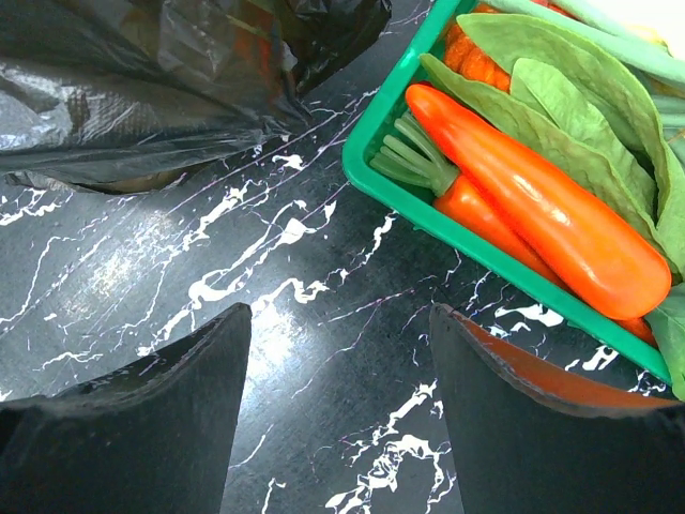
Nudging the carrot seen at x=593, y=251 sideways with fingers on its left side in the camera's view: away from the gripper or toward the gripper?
Away from the gripper.
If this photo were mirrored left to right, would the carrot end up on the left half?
Yes.
